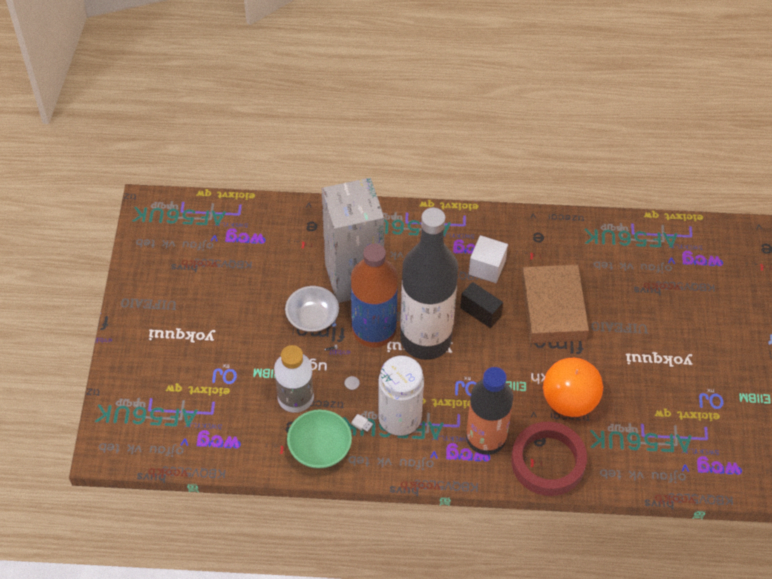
farther from camera (the spot at (32, 288) vs the jar at (400, 395)) = spot at (32, 288)
measured depth of the bowl at (319, 439) (feet) = 7
the bottle at (374, 298) depth value (feet) = 7
distance camera to the spot at (479, 104) (feet) = 11
the spot at (381, 192) z-depth (feet) = 10
the spot at (369, 188) camera range (feet) = 7
depth at the spot at (85, 319) (feet) = 10
